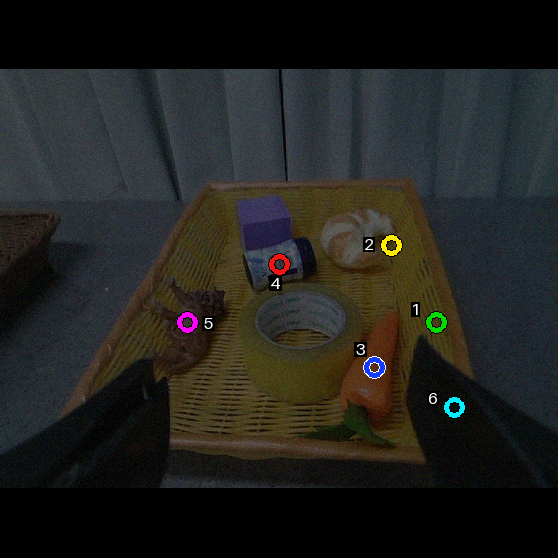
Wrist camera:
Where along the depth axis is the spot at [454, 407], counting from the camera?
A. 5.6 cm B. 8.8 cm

B. 8.8 cm

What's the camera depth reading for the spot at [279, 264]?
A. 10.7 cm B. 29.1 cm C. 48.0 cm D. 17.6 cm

C. 48.0 cm

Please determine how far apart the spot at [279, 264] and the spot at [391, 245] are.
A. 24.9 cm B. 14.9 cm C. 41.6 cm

B. 14.9 cm

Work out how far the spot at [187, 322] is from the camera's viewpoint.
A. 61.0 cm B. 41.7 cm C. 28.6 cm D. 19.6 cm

B. 41.7 cm

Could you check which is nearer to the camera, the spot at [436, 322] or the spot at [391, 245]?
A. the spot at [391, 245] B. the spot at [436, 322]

B. the spot at [436, 322]

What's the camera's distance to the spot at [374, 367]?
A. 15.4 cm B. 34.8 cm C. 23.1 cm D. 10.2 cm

B. 34.8 cm

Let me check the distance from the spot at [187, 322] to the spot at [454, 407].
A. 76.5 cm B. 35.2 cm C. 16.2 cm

B. 35.2 cm

